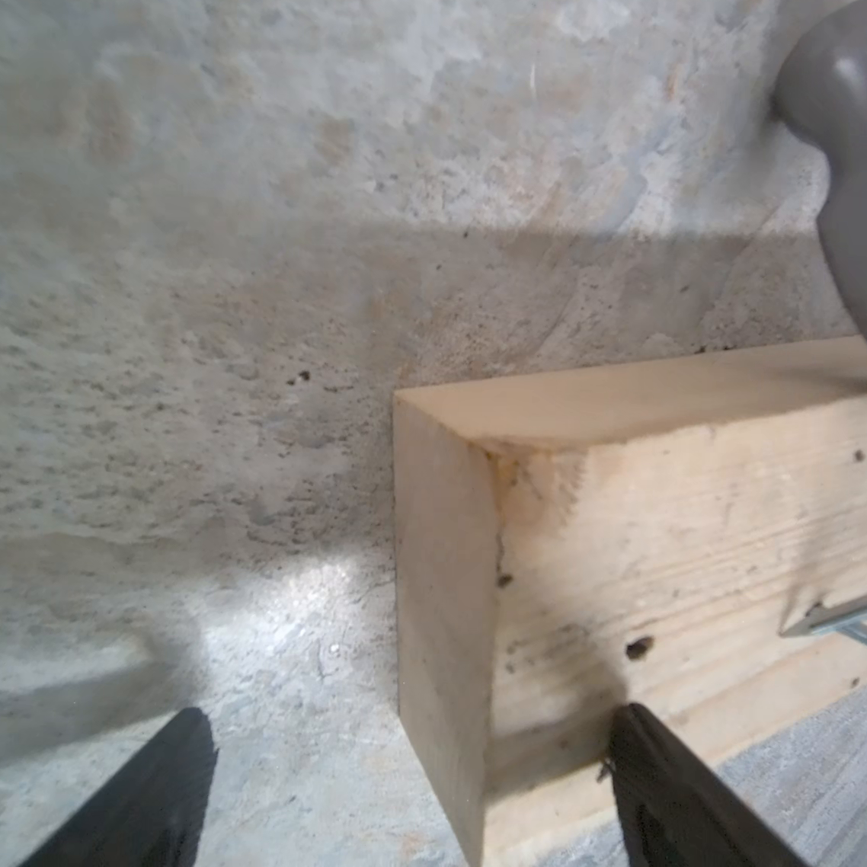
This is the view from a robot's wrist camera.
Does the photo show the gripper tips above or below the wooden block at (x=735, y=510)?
Below

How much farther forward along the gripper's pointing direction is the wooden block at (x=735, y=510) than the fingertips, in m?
0.006 m

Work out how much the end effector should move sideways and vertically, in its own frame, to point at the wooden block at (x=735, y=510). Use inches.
Right: 2.1 in, up: 1.6 in

